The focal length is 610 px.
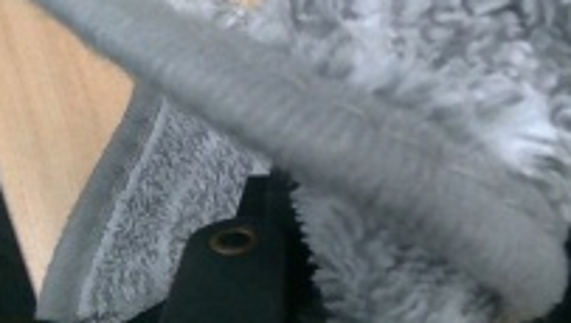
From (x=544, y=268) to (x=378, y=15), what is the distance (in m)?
0.038

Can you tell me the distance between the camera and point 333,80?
0.077 m

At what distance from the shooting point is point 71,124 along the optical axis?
0.225 m

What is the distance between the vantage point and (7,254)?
0.994 ft

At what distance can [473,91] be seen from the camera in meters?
0.073

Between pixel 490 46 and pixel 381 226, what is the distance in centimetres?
2.6

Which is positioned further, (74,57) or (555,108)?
(74,57)

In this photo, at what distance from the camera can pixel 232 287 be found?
0.068 metres

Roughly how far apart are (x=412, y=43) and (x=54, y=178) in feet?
0.563

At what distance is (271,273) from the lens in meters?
0.071

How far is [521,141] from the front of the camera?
7.1 centimetres

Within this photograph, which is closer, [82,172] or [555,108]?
[555,108]

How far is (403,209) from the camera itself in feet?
0.236

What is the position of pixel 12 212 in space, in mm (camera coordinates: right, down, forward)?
(-90, 16, 216)

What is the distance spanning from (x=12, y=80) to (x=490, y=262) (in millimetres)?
209

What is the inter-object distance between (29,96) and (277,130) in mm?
181

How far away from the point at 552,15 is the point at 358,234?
0.120 feet

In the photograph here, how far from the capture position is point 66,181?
8.57 inches

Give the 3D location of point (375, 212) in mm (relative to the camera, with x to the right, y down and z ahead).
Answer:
(11, 6, 74)

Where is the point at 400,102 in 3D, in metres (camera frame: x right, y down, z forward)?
(0.014, -0.007, 0.075)
